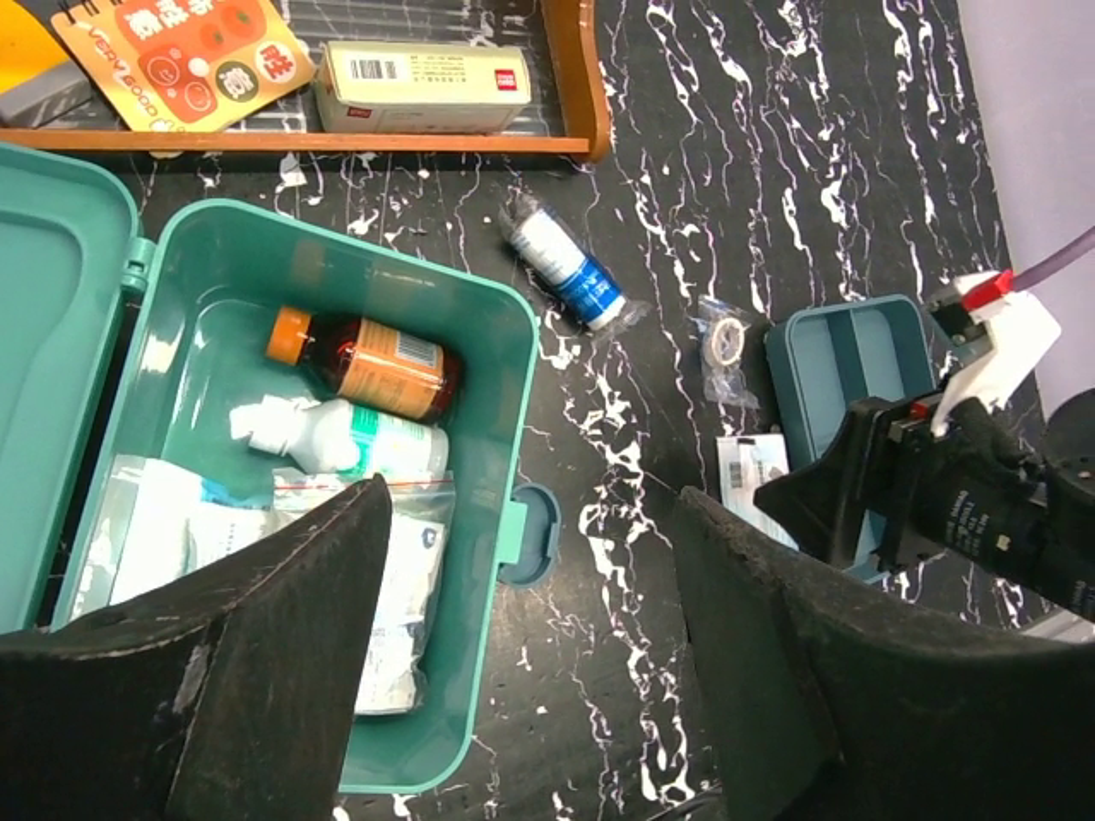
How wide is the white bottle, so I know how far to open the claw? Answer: around 3.4 cm
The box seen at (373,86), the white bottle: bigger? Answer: the box
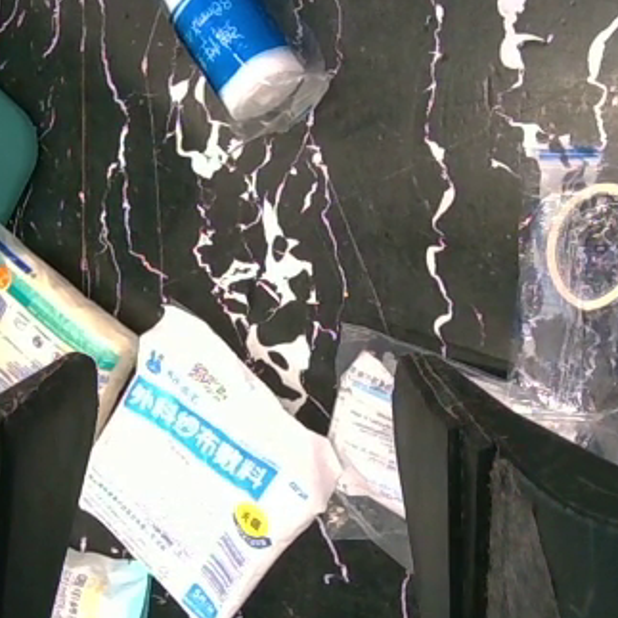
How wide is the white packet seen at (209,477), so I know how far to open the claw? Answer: around 8.7 cm
